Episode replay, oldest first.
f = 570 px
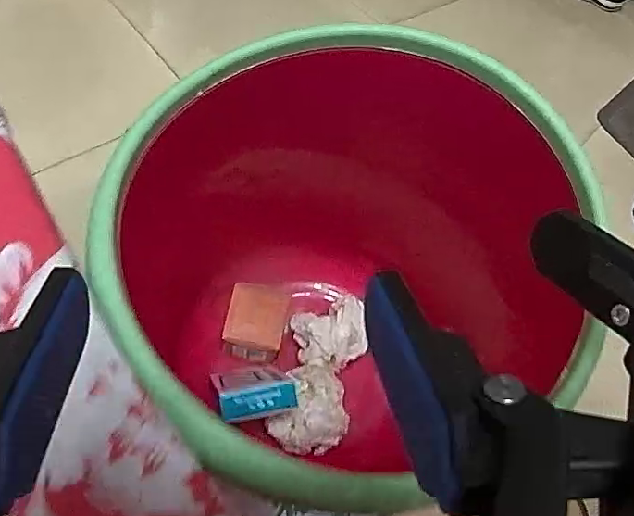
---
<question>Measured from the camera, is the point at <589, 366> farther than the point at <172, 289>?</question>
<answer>no</answer>
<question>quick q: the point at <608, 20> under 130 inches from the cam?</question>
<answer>yes</answer>
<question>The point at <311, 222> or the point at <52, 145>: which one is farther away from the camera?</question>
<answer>the point at <52, 145></answer>
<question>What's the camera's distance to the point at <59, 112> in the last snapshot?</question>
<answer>around 35.0 inches</answer>
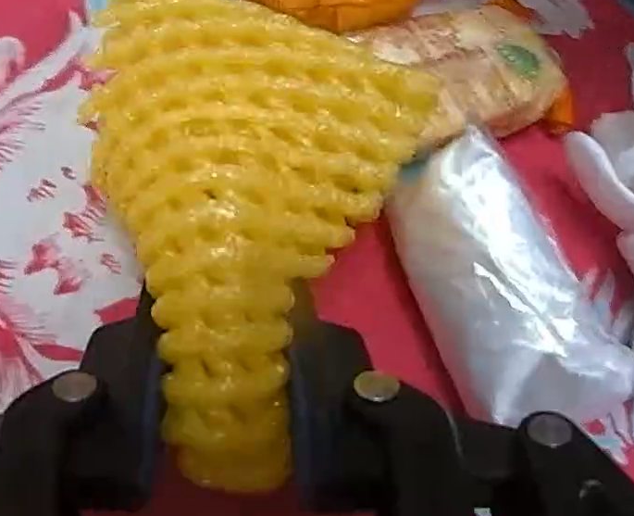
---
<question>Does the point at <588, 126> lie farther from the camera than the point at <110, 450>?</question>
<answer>yes</answer>
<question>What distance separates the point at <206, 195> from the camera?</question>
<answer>around 3.7 inches</answer>
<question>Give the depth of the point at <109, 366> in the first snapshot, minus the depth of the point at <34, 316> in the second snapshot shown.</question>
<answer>1.8 inches</answer>
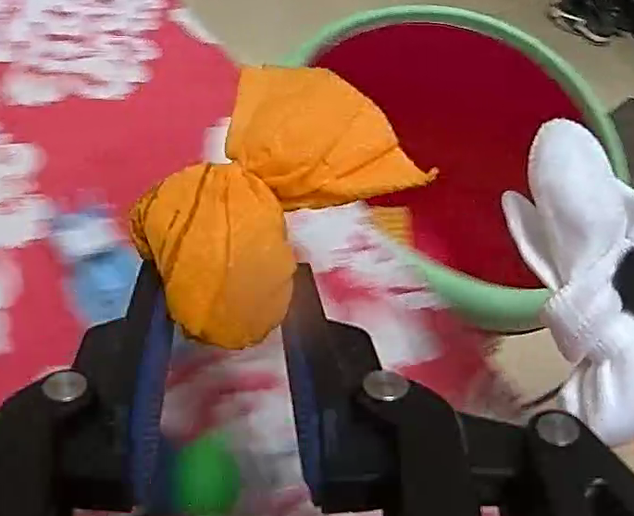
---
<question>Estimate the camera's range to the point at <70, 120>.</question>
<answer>around 8.9 inches</answer>
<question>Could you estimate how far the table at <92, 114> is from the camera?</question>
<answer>around 9.1 inches</answer>
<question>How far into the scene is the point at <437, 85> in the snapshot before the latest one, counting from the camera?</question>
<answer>around 4.4 inches</answer>
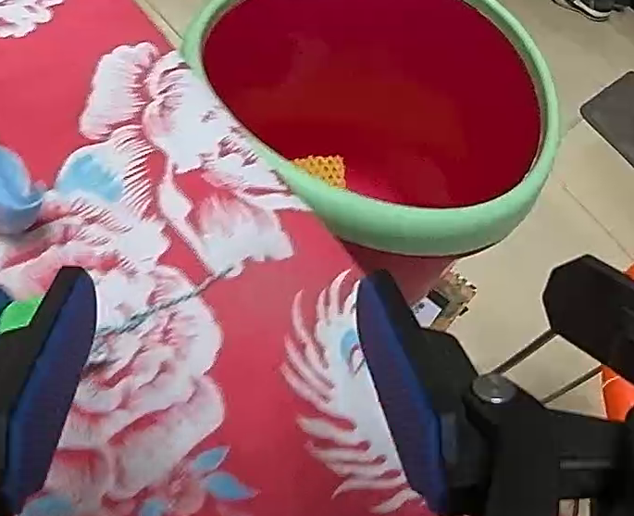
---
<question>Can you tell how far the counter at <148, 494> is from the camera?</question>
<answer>around 6.2 inches</answer>
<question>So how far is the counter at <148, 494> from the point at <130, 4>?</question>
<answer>around 9.9 inches</answer>
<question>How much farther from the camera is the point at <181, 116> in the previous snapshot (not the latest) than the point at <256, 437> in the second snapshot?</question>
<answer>6.1 inches</answer>
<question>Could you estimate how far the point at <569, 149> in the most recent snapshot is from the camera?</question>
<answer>around 48.3 inches</answer>
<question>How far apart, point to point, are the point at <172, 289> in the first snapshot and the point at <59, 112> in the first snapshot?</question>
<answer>around 26.0 inches</answer>
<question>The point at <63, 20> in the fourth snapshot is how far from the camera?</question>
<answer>around 10.2 inches</answer>
